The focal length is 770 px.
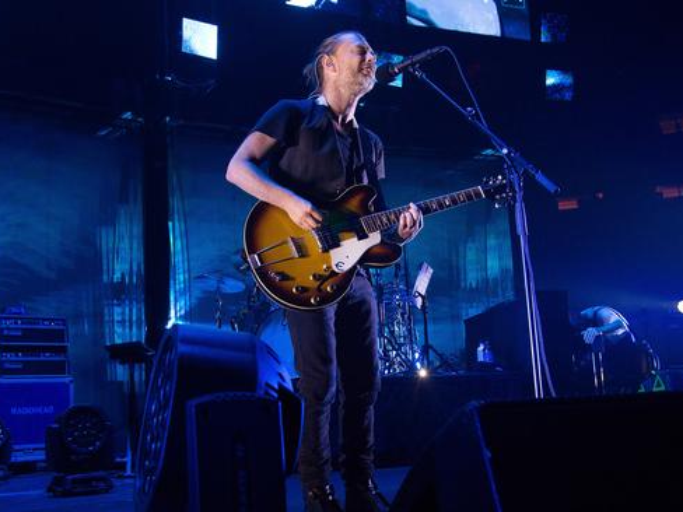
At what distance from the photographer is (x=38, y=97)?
8.65m

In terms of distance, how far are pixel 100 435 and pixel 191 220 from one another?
14.4 ft

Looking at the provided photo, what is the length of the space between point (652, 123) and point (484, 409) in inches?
455

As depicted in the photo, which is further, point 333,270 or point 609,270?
point 609,270

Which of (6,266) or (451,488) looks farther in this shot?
(6,266)

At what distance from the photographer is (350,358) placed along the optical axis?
9.29 ft

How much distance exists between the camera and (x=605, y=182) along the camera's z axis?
37.7 ft

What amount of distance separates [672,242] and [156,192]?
7474mm

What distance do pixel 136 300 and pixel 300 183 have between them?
6.60 metres

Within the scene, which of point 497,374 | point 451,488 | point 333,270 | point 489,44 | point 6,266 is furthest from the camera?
point 489,44

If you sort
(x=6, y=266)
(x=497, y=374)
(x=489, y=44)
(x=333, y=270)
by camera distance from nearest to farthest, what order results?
(x=333, y=270) → (x=497, y=374) → (x=6, y=266) → (x=489, y=44)

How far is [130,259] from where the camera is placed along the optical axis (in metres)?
9.15

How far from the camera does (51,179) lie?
8.90 m

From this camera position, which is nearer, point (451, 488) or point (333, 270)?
point (451, 488)

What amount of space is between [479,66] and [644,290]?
13.3 feet

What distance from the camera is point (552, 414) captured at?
1121 millimetres

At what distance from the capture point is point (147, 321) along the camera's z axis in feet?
28.7

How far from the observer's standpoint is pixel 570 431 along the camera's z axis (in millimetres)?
1119

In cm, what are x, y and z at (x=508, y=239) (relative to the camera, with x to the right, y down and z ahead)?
(250, -24, 1150)

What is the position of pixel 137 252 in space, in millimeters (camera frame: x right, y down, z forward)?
(-2447, -42, 9176)

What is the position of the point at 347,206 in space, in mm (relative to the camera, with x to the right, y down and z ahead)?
(24, -193, 2973)

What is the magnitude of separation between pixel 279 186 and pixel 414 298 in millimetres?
5960

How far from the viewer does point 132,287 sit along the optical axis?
9.10 meters
